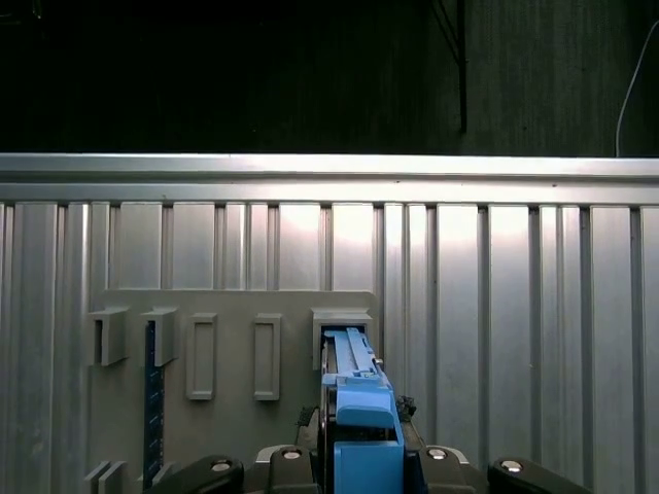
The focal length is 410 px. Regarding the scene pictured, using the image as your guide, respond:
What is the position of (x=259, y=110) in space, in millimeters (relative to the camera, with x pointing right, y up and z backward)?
(-197, 397, -1144)

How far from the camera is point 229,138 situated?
1142 millimetres

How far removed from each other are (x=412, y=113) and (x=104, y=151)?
87.8 centimetres

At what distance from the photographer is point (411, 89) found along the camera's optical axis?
45.24 inches

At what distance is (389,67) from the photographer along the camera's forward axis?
115.1 cm

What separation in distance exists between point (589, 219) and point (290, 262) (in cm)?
23.3

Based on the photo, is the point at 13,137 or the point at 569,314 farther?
the point at 13,137

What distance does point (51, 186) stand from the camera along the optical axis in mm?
303

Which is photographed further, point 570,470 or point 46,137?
point 46,137

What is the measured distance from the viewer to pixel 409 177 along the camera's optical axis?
310 mm

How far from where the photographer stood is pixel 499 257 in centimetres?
30.9

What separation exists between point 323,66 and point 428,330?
103.1 cm

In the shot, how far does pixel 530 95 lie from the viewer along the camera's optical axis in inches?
45.46

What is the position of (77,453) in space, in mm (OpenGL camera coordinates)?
(-187, -149, -298)

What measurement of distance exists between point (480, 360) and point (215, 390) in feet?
0.647

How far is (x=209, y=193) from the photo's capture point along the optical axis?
30.6 centimetres

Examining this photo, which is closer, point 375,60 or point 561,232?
point 561,232

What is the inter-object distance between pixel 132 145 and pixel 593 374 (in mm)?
1192

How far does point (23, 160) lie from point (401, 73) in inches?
41.25

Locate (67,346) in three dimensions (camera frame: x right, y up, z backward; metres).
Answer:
(-0.195, -0.071, -0.300)

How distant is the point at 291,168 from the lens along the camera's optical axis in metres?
0.307
